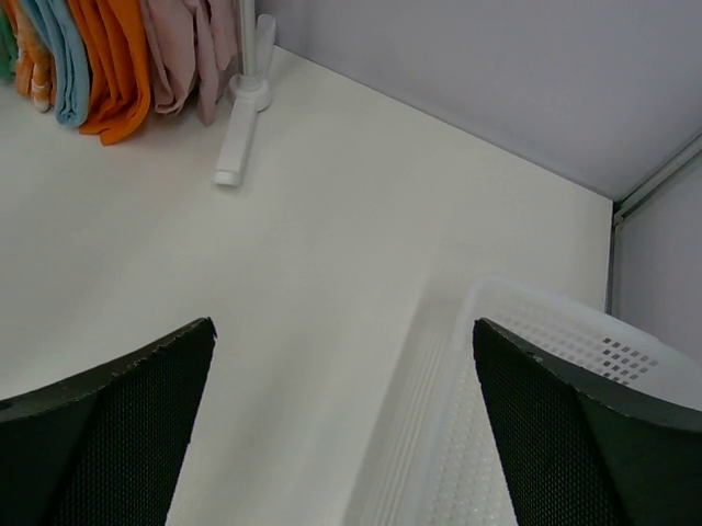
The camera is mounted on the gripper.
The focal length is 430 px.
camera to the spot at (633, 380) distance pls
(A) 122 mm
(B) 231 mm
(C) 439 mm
(C) 439 mm
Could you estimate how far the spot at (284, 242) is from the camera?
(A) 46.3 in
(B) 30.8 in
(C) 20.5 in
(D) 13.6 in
(C) 20.5 in
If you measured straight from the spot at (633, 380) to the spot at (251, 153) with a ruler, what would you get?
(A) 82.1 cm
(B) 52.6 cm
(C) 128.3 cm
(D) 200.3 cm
(B) 52.6 cm
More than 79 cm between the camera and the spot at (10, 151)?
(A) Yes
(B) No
(B) No
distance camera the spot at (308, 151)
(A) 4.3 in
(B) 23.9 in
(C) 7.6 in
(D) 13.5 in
(B) 23.9 in
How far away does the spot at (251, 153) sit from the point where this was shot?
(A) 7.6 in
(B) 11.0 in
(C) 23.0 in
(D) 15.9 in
(C) 23.0 in
